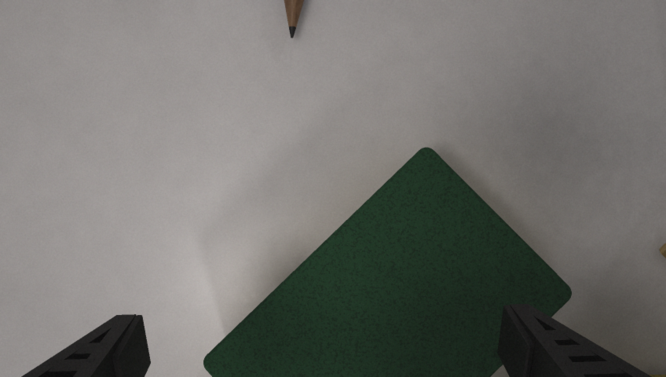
Of the point at <183, 222> and the sponge at <397, 290>, the one in front from the camera's view is the sponge at <397, 290>.
The direct distance between the sponge at <397, 290> and the point at <316, 29> works out to 12 centimetres.
From where the picture was taken, the point at <588, 197> is about 20 centimetres away.
